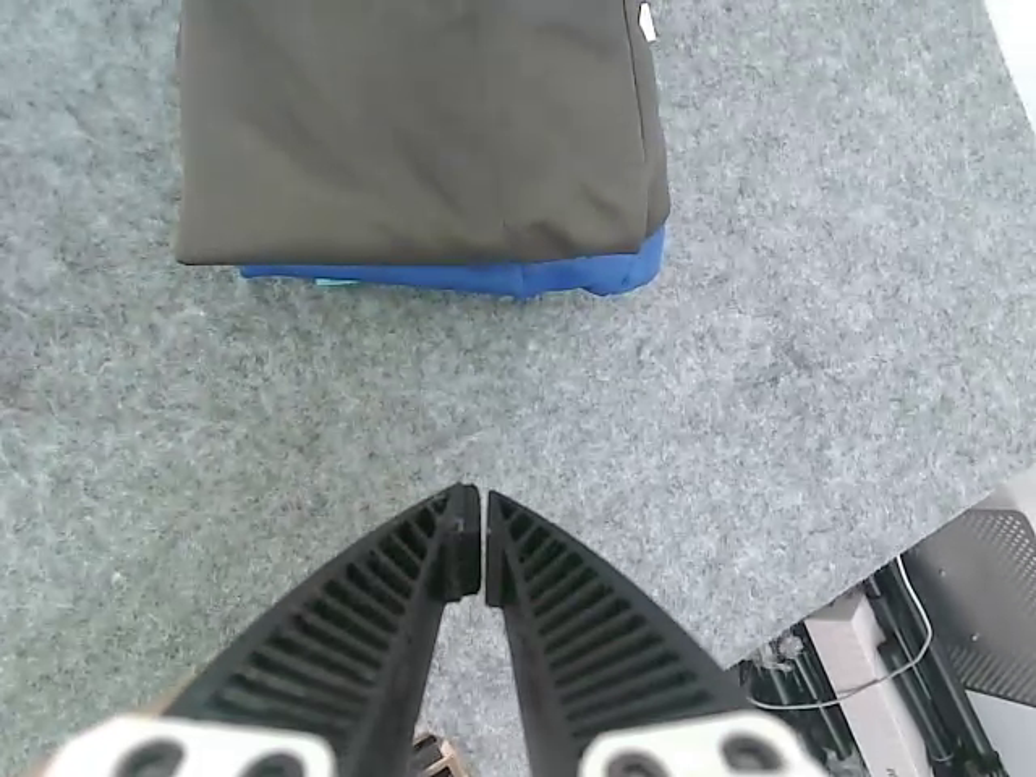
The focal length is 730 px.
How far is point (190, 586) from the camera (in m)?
0.241
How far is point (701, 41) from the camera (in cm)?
32.9
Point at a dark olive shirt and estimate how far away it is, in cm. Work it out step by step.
Pixel: (413, 128)
Opposite edges: (183, 132), (661, 132)
Size in the image = 661 - 183 = 478 px
True size ≈ 14.5 cm
Distance = focal length · true size / size in the image = 730 · 14.5 / 478 = 22.1 cm
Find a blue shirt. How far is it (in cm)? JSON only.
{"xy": [488, 279], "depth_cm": 25.2}
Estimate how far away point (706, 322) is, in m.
0.316
